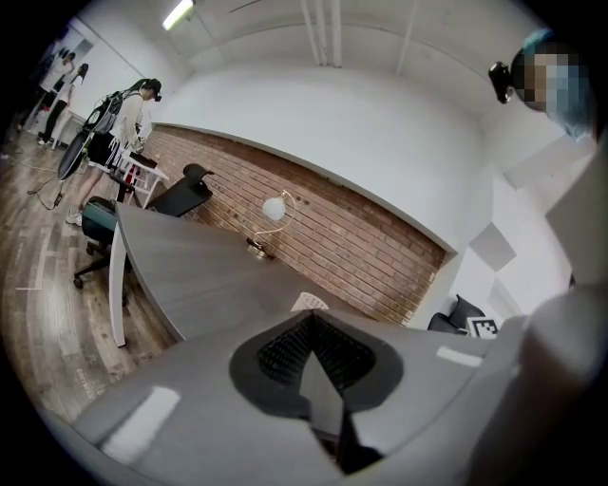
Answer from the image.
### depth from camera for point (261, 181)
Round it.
42 inches

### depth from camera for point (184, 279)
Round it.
10 inches

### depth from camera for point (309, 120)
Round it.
35 inches

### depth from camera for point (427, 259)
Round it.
32 inches

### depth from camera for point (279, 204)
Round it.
32 inches

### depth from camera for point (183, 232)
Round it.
18 inches

